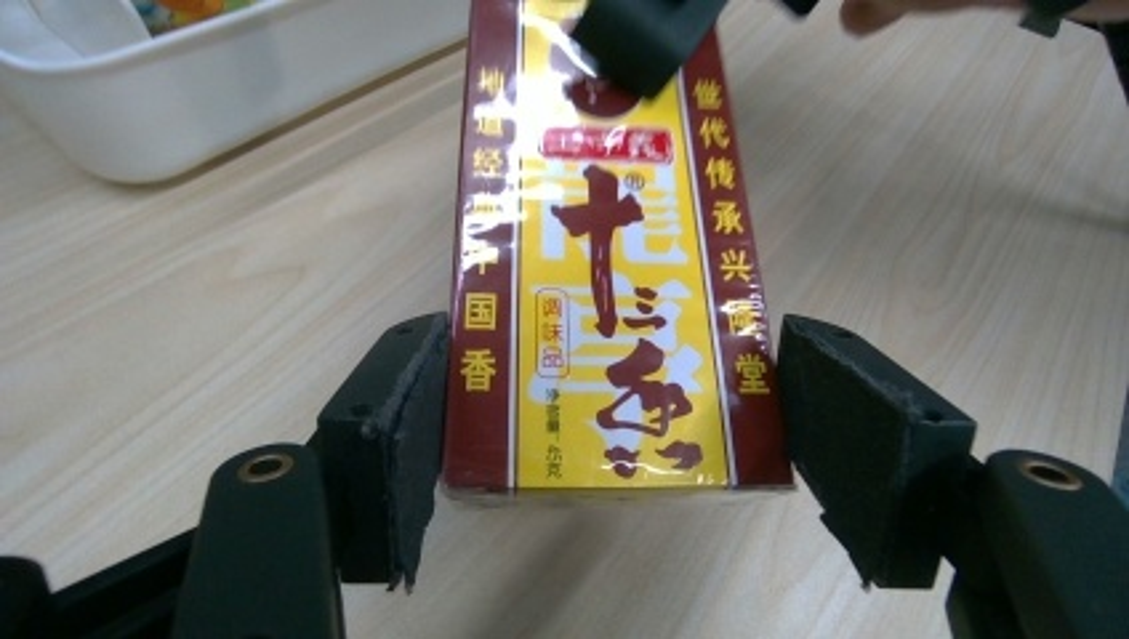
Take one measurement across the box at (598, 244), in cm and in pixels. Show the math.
Real size ≈ 4.9 cm
Opposite edges: (460, 247), (753, 242)
Size in pixels = √((753 − 460)² + (247 − 242)²) = 293 px
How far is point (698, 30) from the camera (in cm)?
10.5
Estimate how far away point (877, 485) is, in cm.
7.0
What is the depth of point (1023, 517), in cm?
5.7
